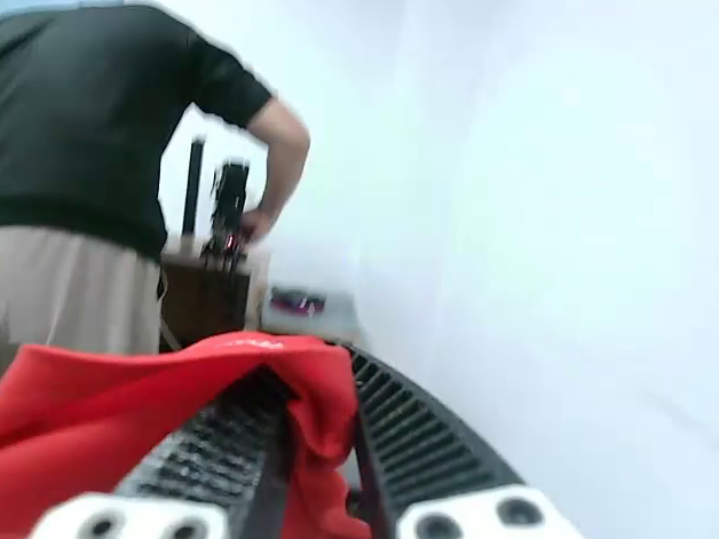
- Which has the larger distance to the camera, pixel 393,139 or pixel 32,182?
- Pixel 393,139.
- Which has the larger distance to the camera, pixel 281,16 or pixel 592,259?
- Pixel 281,16.
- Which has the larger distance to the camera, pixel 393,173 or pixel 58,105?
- Pixel 393,173.
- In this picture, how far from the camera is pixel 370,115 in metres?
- 1.5 meters.
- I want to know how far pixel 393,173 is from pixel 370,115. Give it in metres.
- 0.2 meters.
